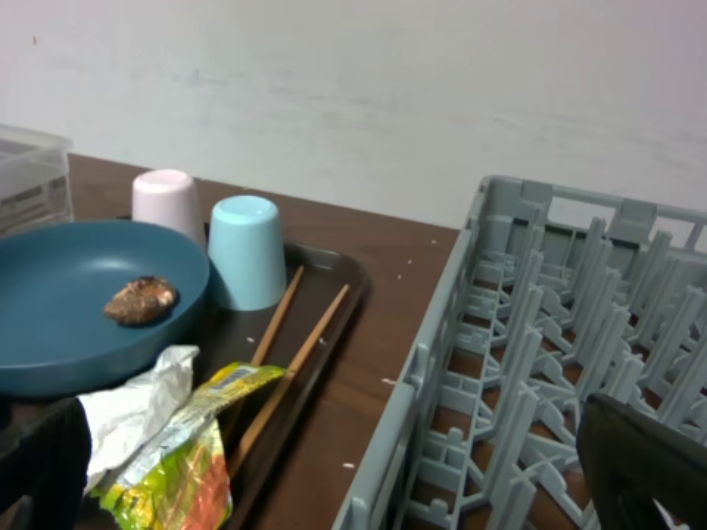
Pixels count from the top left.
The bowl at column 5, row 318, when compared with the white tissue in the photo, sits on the left.
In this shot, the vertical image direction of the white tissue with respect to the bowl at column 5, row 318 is down.
